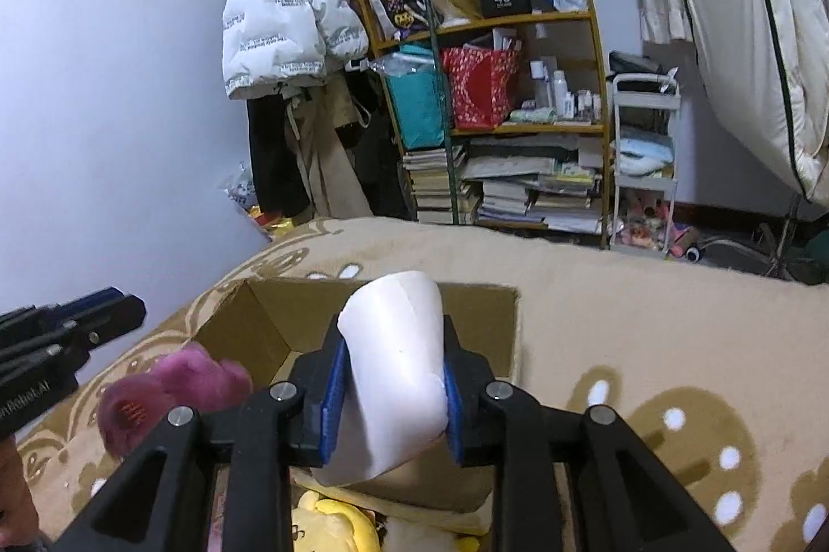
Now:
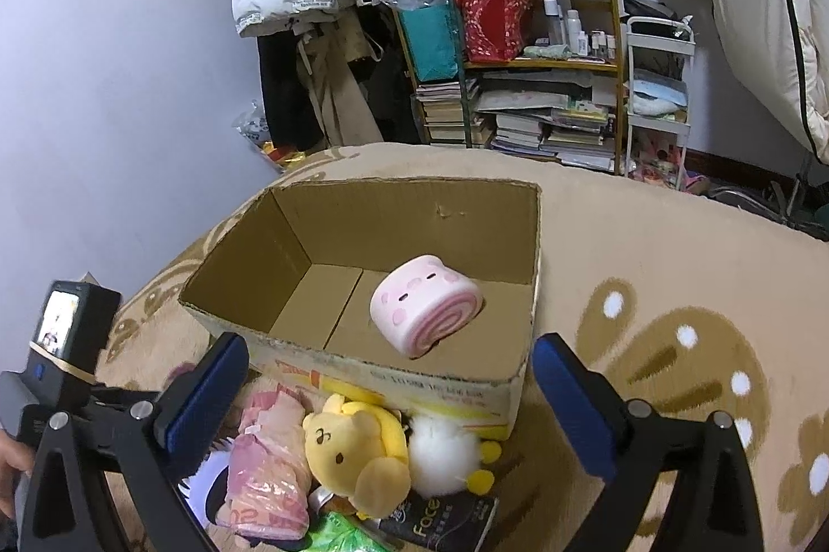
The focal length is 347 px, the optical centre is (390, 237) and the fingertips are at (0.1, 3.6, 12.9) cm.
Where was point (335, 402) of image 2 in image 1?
[310, 499]
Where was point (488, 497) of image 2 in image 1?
out of view
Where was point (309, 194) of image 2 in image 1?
[286, 289]
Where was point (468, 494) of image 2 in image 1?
out of view
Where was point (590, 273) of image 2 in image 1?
[574, 362]
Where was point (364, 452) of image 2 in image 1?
out of view
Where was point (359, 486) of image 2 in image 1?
out of view
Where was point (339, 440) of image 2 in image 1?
[312, 538]
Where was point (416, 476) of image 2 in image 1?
out of view
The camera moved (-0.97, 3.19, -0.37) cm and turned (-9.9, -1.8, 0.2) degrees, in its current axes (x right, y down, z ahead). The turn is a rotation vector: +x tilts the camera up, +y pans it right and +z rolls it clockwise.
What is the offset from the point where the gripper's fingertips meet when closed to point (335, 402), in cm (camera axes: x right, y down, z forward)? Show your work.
Match in image 1: (310, 499)
Lens distortion: too large to triangulate
Depth by eye: about 21.5 cm
Right of the camera: about -3.7 cm
Down from the camera: about 11.3 cm
Offset = (right, down, depth) - fingertips = (-3.7, 11.3, 21.5) - (0.1, 3.6, 12.9) = (-3.8, 7.7, 8.6) cm
Is that point where the fingertips would close? no
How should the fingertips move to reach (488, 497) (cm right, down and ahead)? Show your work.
Match in image 1: out of view, so can't triangulate
Depth by eye: about 15.7 cm
Right of the camera: about 5.8 cm
Down from the camera: about 15.5 cm
Offset = (right, down, depth) - fingertips = (5.8, 15.5, 15.7) - (0.1, 3.6, 12.9) = (5.7, 11.9, 2.8) cm
Is that point where the fingertips would close? no
